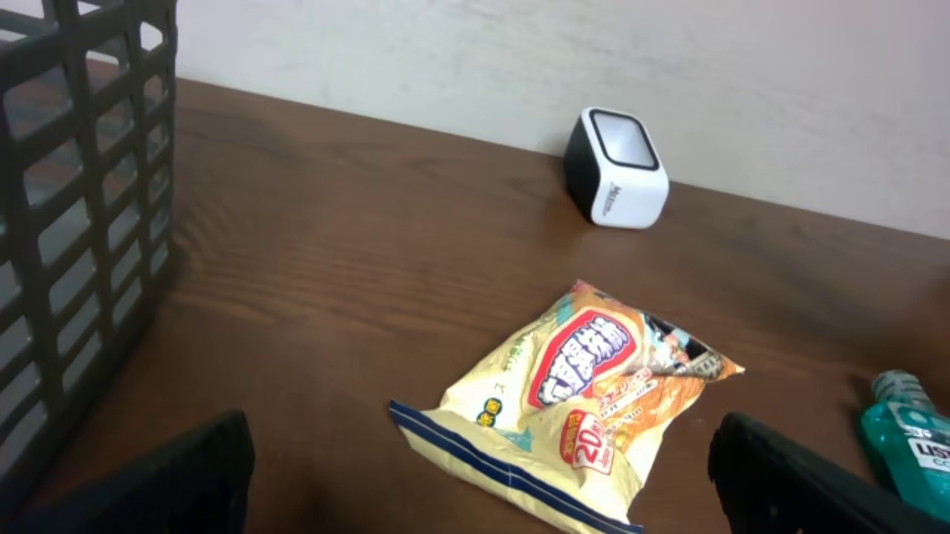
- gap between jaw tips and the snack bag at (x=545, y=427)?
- About 170mm straight-line.
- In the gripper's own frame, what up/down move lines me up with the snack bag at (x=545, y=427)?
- Move the gripper 115mm down.
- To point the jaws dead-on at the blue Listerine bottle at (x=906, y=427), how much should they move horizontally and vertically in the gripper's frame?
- Go 301mm to the right and 176mm down.
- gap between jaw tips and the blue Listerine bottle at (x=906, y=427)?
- About 393mm straight-line.
